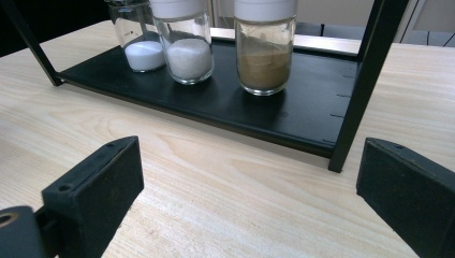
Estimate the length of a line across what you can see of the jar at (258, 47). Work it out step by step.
Actual span ≈ 5.5 cm
Edge pixels: (236, 47), (292, 47)
Apparent span = 292 - 236 = 56 px
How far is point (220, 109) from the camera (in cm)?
25.2
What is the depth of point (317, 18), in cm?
146.0
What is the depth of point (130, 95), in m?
0.28
